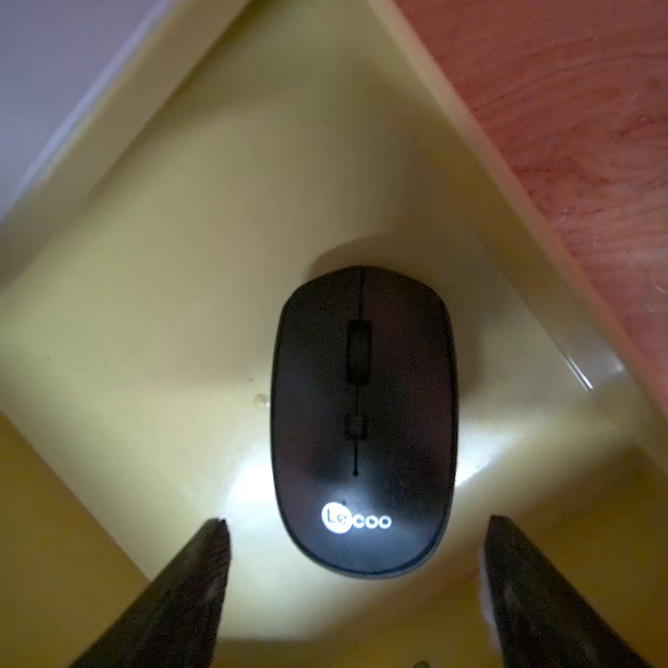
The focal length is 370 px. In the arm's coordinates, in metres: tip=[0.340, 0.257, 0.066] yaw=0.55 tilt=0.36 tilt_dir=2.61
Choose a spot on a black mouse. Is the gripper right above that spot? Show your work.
Black mouse: pixel (364, 421)
Where the gripper would land: (369, 517)
Error right in the picture: about -0.003 m
Error up in the picture: about 0.024 m
Picture right, in the arm's axes = (cos(yaw), sin(yaw)) = (cos(0.55), sin(0.55)) = (0.853, 0.523)
Picture up, in the arm's axes = (-sin(yaw), cos(yaw)) = (-0.523, 0.853)
Move = error right * picture right + error up * picture up = -0.003 * (0.853, 0.523) + 0.024 * (-0.523, 0.853) = (-0.015, 0.019) m
Goal = tip + move = (0.340, 0.257) + (-0.015, 0.019) = (0.325, 0.276) m
Length of the move = sqrt((-0.015)^2 + 0.019^2) = 0.024 m
Lined up (within 0.02 m)? 0.024 >= 0.02, so no
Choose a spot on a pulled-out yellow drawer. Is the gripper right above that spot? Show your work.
Pulled-out yellow drawer: pixel (113, 357)
Where the gripper would land: (369, 517)
Error right in the picture: about -0.111 m
Error up in the picture: about 0.030 m
Picture right, in the arm's axes = (cos(yaw), sin(yaw)) = (cos(0.55), sin(0.55)) = (0.853, 0.523)
Picture up, in the arm's axes = (-sin(yaw), cos(yaw)) = (-0.523, 0.853)
Move = error right * picture right + error up * picture up = -0.111 * (0.853, 0.523) + 0.030 * (-0.523, 0.853) = (-0.110, -0.032) m
Goal = tip + move = (0.340, 0.257) + (-0.110, -0.032) = (0.230, 0.225) m
Length of the move = sqrt((-0.110)^2 + (-0.032)^2) = 0.115 m
Lined up (within 0.02 m)? 0.115 >= 0.02, so no
